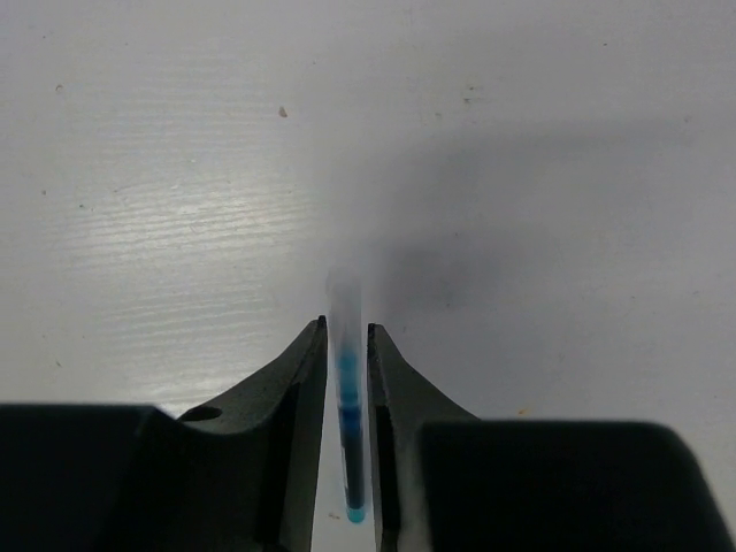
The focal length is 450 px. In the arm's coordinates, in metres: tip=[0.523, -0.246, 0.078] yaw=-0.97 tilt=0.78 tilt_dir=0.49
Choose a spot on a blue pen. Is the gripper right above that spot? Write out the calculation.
Blue pen: pixel (349, 403)
Where the gripper would land: (340, 304)
Error right in the image ≈ 0.004 m
Error up in the image ≈ -0.047 m
Image right, in the arm's axes = (cos(yaw), sin(yaw)) = (cos(-0.97), sin(-0.97)) = (0.565, -0.825)
Image up, in the arm's axes = (-sin(yaw), cos(yaw)) = (0.825, 0.565)
Move = error right × image right + error up × image up = 0.004 × (0.565, -0.825) + (-0.047) × (0.825, 0.565) = (-0.037, -0.030) m
Goal = tip + move = (0.523, -0.246) + (-0.037, -0.030) = (0.486, -0.276) m
Distance to move = √((-0.037)² + (-0.030)²) = 0.048 m
Lined up (within 0.02 m)? 0.048 ≥ 0.02, so no
